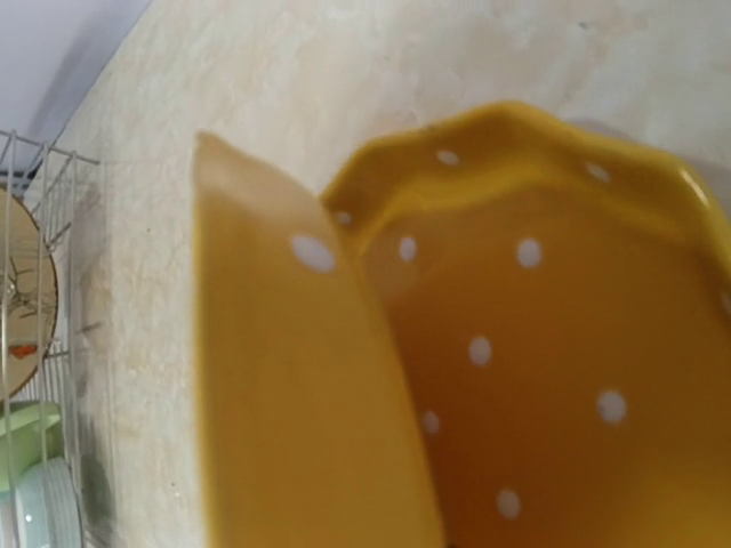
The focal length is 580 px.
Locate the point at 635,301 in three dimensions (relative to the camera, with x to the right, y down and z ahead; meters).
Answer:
(0.063, 0.006, 0.125)

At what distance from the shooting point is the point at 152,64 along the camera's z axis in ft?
1.317

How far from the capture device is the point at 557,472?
0.138 m

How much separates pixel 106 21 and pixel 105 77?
0.170 ft

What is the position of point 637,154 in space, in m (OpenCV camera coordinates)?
(0.058, -0.025, 0.113)

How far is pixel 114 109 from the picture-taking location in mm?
467

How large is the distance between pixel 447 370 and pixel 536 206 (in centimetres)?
5.4

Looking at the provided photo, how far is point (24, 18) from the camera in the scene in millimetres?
459

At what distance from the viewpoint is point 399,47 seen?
0.203 m

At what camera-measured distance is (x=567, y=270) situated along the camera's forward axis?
140 mm

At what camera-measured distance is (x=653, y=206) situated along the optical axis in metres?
0.117

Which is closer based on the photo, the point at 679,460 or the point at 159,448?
the point at 679,460

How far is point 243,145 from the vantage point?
0.286m

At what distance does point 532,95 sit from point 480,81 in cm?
2.1

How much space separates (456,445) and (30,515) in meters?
0.397

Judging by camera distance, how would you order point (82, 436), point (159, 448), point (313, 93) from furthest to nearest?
point (82, 436) → point (159, 448) → point (313, 93)

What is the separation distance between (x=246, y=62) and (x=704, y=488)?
0.894ft

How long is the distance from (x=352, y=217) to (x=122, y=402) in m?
0.309

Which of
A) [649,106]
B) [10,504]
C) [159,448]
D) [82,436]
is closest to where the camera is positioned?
[649,106]

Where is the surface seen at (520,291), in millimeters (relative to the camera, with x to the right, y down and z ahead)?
(42, 4, 150)

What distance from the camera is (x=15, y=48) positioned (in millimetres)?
501

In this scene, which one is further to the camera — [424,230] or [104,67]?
[104,67]
